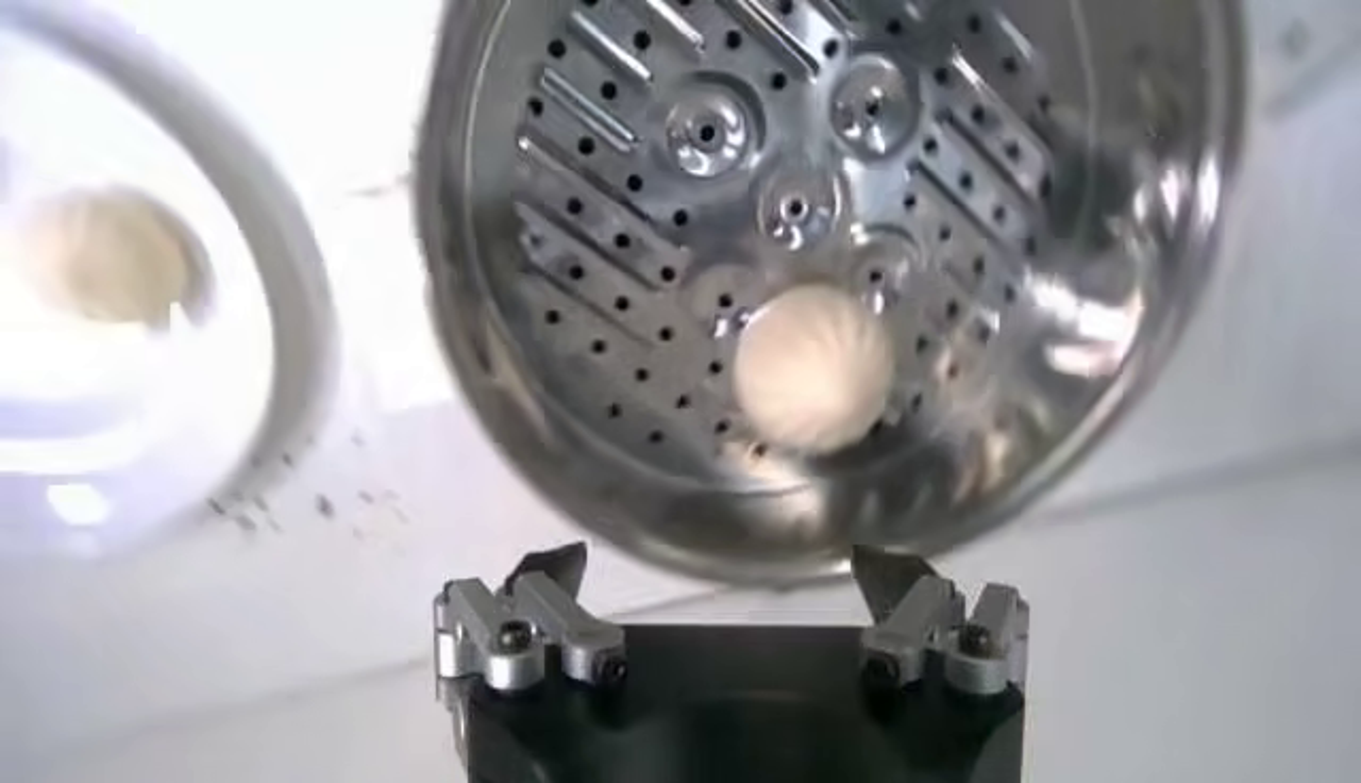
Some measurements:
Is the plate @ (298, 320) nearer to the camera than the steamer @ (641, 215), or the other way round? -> Of the steamer @ (641, 215) and the plate @ (298, 320), the camera is closer to the steamer.
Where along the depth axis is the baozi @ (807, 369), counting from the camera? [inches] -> The camera is separated from the baozi @ (807, 369) by 12.2in.
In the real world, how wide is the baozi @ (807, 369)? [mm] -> In reality, the baozi @ (807, 369) is 75mm wide.
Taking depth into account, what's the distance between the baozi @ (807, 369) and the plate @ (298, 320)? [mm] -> A straight line from the baozi @ (807, 369) to the plate @ (298, 320) would be 328mm long.
